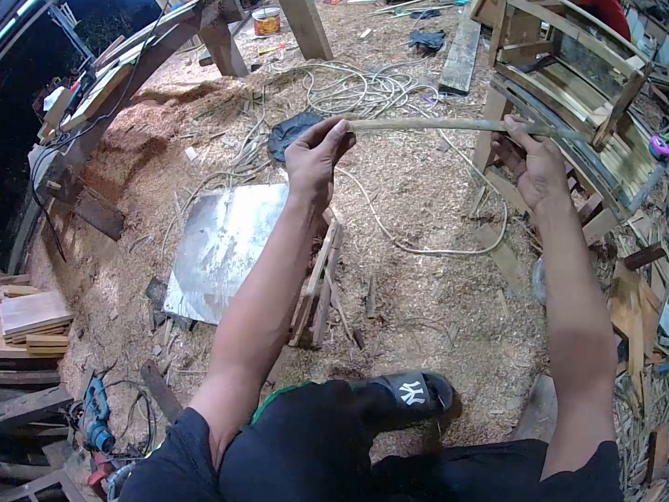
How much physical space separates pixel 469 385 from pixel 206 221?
0.734m

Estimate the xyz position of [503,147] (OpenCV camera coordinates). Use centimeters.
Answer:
(23.4, -14.8, 32.9)

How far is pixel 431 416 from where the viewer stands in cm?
52.7

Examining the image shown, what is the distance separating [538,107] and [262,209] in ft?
2.020

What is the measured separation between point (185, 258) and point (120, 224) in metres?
0.672

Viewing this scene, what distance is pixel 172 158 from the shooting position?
42.26 inches

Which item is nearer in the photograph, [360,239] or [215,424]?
[215,424]

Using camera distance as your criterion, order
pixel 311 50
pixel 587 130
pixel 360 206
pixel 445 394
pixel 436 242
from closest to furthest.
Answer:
1. pixel 587 130
2. pixel 445 394
3. pixel 436 242
4. pixel 360 206
5. pixel 311 50

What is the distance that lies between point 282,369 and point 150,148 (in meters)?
1.134

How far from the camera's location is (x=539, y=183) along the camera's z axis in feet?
0.921

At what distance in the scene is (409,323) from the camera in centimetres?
65.3

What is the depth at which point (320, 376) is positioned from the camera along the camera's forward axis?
2.073 feet

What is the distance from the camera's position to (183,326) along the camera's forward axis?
30.67 inches

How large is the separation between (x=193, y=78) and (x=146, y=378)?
5.948 ft

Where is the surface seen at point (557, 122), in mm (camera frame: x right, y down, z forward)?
(420, -254, 379)

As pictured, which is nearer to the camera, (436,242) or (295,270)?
(295,270)

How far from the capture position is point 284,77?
1.123 metres

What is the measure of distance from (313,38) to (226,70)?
0.510m

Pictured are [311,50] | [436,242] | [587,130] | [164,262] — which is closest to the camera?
[587,130]

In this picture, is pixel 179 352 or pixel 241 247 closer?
pixel 241 247

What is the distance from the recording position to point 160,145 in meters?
1.072

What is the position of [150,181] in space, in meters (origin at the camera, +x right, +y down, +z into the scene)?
(-0.804, -0.304, 1.023)

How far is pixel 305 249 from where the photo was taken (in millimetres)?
386
